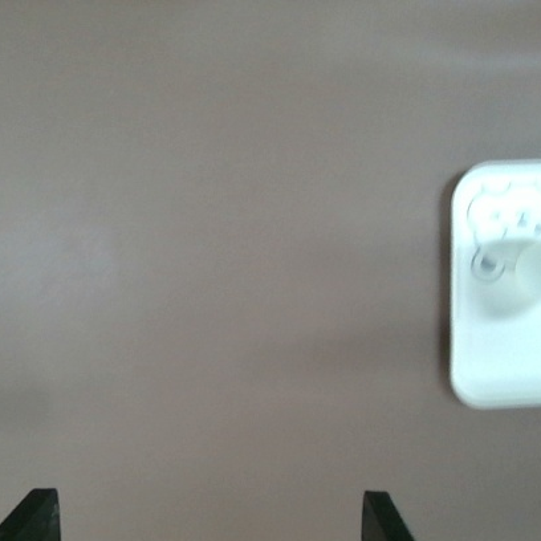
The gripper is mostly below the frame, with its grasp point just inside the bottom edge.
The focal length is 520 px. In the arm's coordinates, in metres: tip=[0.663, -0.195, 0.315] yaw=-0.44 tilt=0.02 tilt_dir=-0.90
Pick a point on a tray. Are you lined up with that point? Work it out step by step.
Tray: at (517, 379)
Where the gripper would land: (226, 357)
Offset right in the picture ≈ 0.277 m
Offset up in the picture ≈ -0.028 m
Picture right, in the arm's axes = (cos(yaw), sin(yaw)) = (cos(-0.44), sin(-0.44)) = (0.905, -0.426)
Picture up, in the arm's axes = (-sin(yaw), cos(yaw)) = (0.426, 0.905)
Move = offset right · picture right + offset up · picture up = 0.277 · (0.905, -0.426) + (-0.028) · (0.426, 0.905) = (0.239, -0.143) m
Goal = tip + move = (0.663, -0.195) + (0.239, -0.143) = (0.902, -0.338) m
Length of the move = √(0.239² + (-0.143)²) = 0.279 m
Lined up (within 0.02 m)? 0.279 ≥ 0.02, so no
